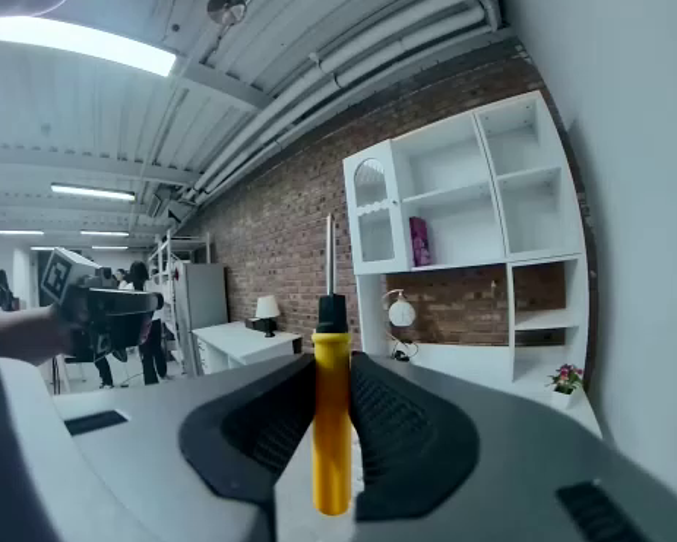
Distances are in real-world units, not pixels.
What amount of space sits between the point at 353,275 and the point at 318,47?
5.827ft

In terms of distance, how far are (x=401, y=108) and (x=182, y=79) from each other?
1.619 m

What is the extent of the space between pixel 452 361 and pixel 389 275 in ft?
2.081

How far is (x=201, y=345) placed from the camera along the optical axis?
2166mm

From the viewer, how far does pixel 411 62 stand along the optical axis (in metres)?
1.001

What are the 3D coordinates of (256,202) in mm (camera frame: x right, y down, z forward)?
(-932, -769, 2329)

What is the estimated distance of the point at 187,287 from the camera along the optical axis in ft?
7.811

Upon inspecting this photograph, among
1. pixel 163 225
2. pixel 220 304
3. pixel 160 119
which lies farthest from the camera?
pixel 163 225

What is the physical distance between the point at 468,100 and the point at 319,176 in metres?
1.226

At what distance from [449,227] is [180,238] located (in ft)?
11.294

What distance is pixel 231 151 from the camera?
1.859 metres

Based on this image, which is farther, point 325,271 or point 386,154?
point 325,271

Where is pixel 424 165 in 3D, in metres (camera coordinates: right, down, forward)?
(0.494, -0.594, 1.117)

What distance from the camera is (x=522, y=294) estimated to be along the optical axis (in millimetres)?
931

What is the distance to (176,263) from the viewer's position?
8.192ft

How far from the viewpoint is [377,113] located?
1345 mm

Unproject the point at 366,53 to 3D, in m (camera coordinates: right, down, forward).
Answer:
(0.192, -1.491, 1.093)

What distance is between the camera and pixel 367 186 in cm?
108.9

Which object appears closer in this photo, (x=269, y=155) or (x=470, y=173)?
(x=470, y=173)

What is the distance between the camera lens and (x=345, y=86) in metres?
1.277

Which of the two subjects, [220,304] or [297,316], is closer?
[297,316]

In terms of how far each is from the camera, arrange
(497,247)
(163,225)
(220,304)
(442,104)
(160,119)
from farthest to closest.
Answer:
(163,225)
(220,304)
(160,119)
(442,104)
(497,247)

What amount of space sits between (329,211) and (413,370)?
1.679m
